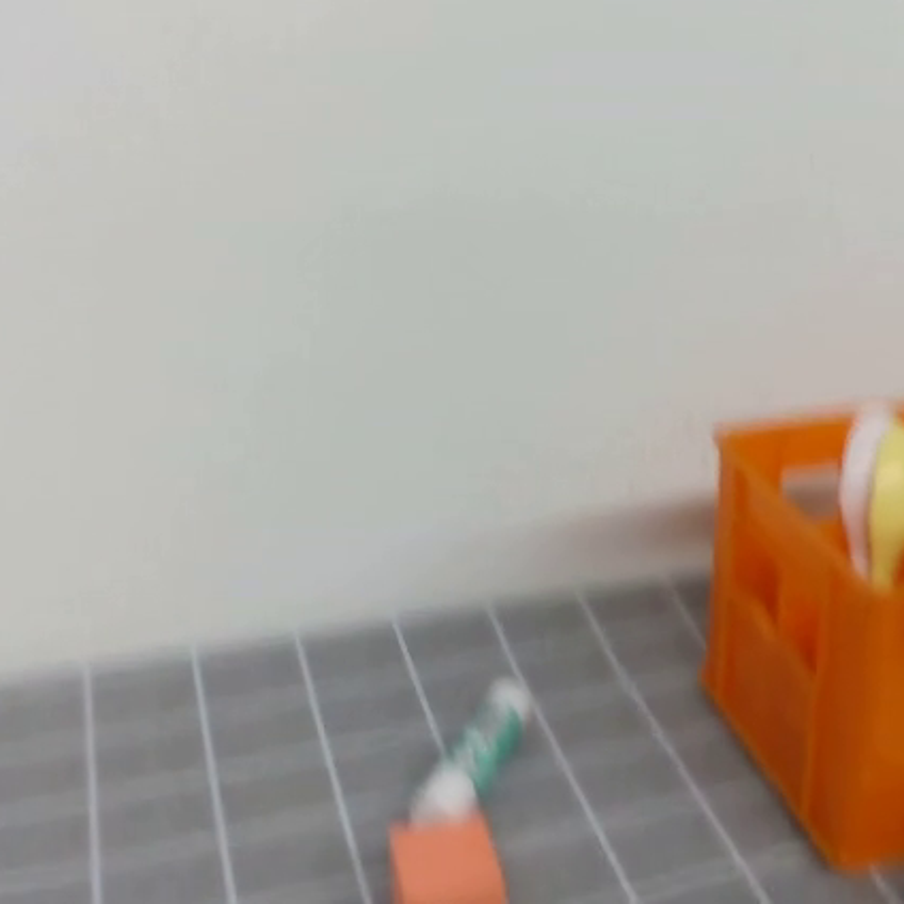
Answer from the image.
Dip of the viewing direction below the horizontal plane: 27 degrees
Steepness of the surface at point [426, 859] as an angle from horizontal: 1 degree
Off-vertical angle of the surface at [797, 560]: 4 degrees
